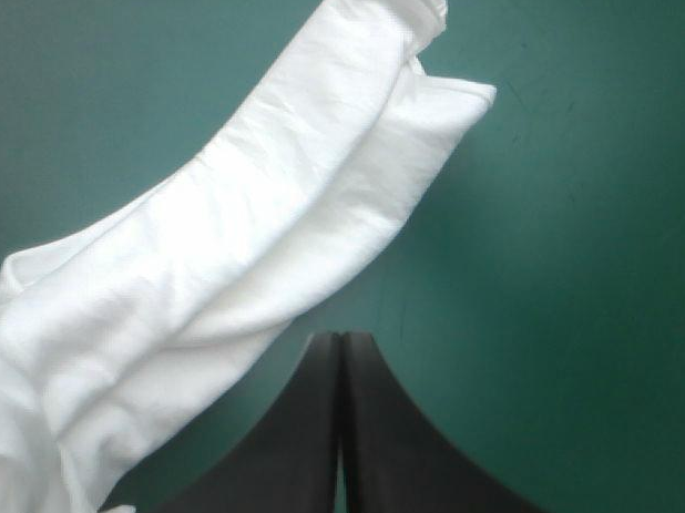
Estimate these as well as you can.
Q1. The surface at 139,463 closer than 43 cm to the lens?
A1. Yes.

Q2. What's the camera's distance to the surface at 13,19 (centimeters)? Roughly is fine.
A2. ~29 cm.

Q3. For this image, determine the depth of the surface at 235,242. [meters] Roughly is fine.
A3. ~0.25 m.

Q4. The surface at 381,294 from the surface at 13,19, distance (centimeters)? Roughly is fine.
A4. ~25 cm.

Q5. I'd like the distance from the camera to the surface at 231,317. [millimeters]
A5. ~261 mm.

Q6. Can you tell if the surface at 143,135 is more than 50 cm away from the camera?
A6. No.

